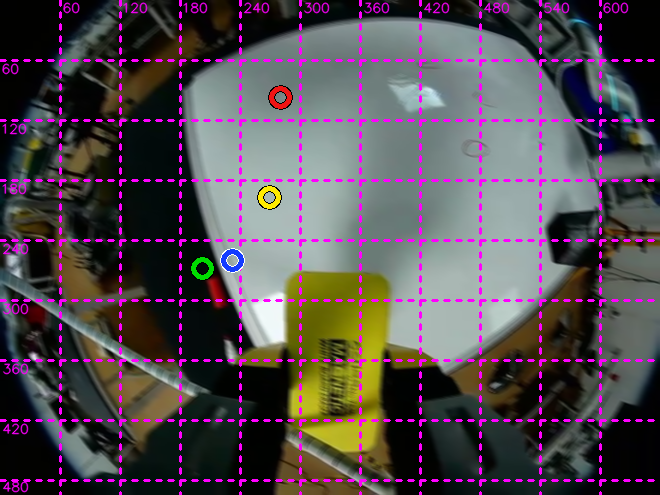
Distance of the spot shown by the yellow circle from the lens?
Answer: 232 mm
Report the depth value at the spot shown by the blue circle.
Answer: 235 mm
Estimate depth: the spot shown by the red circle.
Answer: 226 mm
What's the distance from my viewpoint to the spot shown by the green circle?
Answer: 239 mm
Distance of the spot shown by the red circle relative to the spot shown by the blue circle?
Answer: 219 mm
